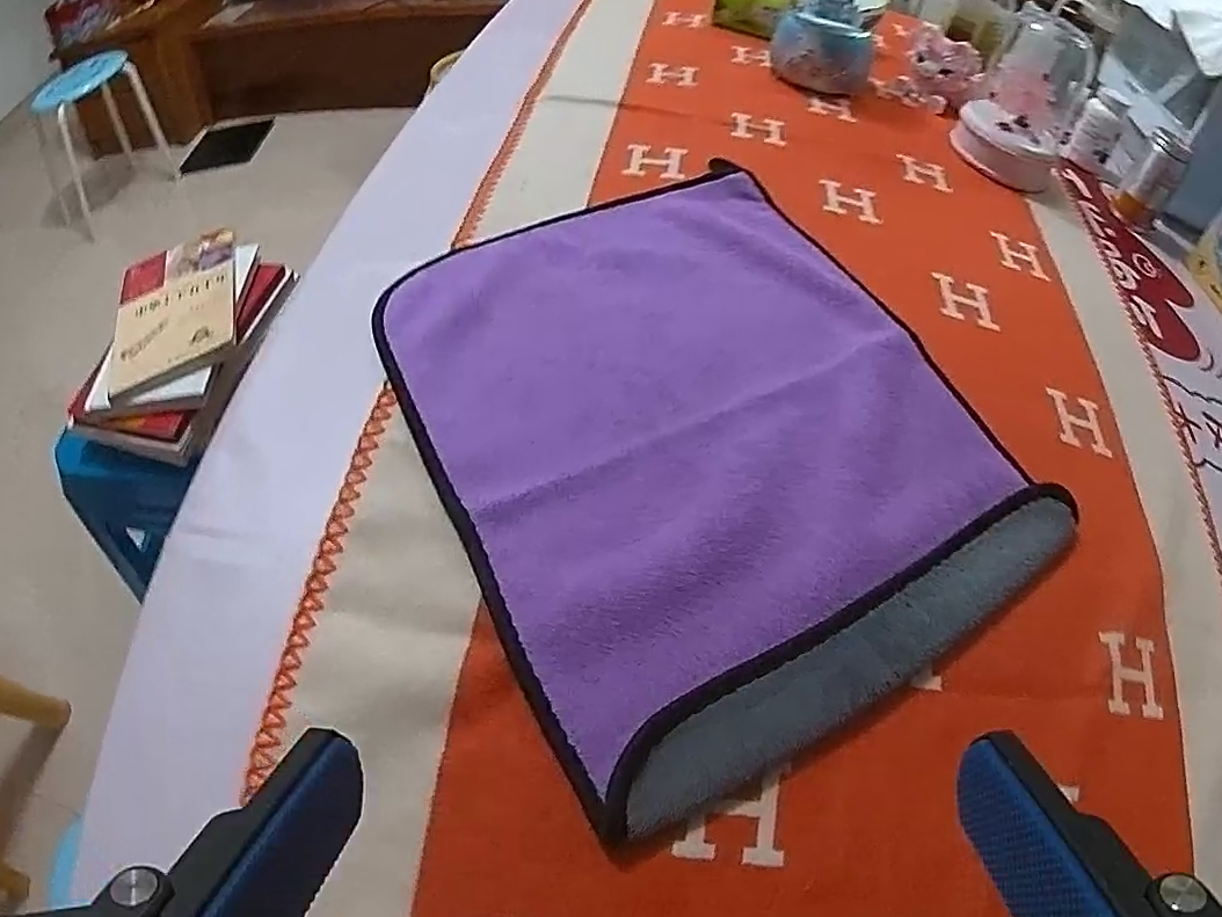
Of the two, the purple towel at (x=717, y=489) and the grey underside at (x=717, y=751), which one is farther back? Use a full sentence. Comparing the purple towel at (x=717, y=489) with the grey underside at (x=717, y=751), the object at greater depth is the purple towel.
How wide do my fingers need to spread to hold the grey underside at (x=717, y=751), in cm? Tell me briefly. The width of the grey underside at (x=717, y=751) is 3.4 cm.
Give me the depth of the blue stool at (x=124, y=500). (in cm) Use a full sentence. The range from the camera to the blue stool at (x=124, y=500) is 63.4 cm.
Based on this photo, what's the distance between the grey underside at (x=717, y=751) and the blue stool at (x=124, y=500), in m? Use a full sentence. In the real scene, the grey underside at (x=717, y=751) and the blue stool at (x=124, y=500) are separated by 0.722 m, point to point.
